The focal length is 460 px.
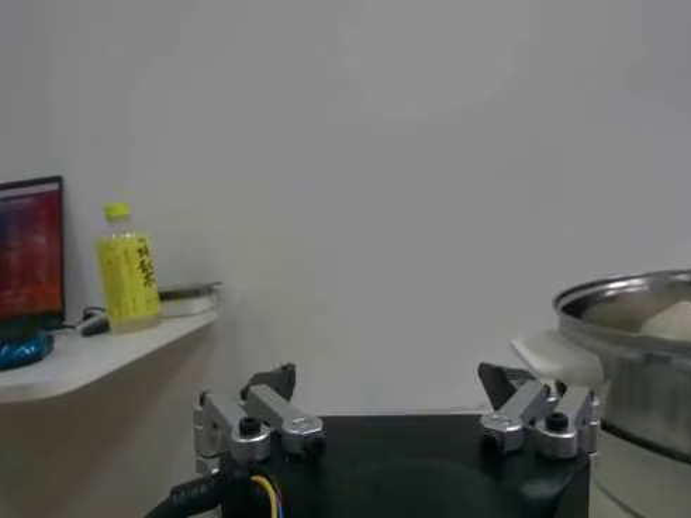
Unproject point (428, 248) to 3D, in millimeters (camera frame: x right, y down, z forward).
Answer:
(125, -16, 689)

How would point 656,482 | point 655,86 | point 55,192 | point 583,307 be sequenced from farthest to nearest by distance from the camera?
1. point 55,192
2. point 655,86
3. point 583,307
4. point 656,482

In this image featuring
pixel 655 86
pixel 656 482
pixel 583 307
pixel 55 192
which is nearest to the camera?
pixel 656 482

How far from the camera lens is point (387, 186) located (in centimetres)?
68.8

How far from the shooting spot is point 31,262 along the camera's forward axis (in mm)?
744

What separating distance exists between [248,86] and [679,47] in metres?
0.611

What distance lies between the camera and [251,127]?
0.712 metres

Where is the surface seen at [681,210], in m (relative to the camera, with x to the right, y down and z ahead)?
(0.477, -0.069, 0.630)

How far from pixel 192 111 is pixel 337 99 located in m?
0.227

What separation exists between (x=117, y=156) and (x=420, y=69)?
49.1 cm

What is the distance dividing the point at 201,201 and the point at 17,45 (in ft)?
1.283

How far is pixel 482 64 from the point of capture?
2.138 feet

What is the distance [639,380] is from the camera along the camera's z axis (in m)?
0.273

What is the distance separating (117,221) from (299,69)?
0.335 meters

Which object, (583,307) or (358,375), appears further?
(358,375)

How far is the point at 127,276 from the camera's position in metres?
0.597

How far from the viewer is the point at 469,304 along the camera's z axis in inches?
27.13

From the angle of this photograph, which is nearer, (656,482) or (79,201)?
(656,482)

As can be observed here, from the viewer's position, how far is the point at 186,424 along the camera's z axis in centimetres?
77.3

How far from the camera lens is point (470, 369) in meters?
0.700

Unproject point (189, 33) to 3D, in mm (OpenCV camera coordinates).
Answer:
(-237, -343, 712)

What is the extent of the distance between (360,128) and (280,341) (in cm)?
35.0

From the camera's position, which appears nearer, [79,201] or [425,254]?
[425,254]
